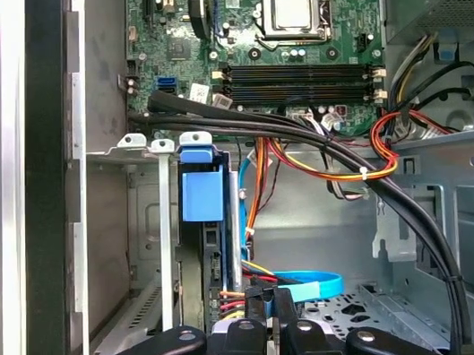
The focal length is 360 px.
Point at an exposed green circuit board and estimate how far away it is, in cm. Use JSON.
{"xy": [164, 48], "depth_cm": 33.3}
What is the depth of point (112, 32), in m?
0.296
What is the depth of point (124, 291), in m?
0.292
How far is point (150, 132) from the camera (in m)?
0.315
